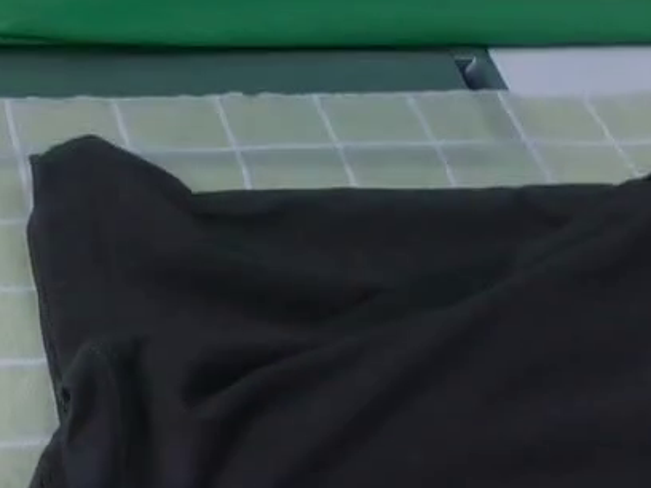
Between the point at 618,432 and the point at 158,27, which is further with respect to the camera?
the point at 158,27

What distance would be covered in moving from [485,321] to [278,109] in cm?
20.3

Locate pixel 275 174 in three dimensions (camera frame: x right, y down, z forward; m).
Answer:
(-0.022, -0.030, 0.633)

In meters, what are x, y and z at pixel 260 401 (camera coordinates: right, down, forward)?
(-0.021, 0.051, 0.468)

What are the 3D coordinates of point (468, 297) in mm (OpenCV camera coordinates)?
(51, 19, 516)

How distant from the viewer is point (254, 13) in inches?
27.86

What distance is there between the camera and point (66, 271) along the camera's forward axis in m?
0.547

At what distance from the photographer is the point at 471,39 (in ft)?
2.446

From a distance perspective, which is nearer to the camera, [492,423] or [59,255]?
[492,423]

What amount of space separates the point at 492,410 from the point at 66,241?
181 mm

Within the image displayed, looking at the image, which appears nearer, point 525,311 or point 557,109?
point 525,311

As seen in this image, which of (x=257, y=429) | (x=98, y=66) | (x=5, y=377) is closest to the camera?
(x=257, y=429)

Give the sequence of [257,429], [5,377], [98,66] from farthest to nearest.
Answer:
[98,66] > [5,377] > [257,429]

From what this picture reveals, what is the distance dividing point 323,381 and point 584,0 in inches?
14.31

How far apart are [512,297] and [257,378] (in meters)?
0.105

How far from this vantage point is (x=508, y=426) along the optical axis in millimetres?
487

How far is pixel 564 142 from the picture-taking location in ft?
2.299

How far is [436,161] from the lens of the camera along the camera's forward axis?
66.3 cm

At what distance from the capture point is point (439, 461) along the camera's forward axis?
0.472m

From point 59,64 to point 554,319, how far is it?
27.4cm

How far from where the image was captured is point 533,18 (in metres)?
0.757

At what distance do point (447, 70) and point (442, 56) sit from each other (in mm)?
13

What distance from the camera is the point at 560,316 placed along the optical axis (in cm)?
52.4
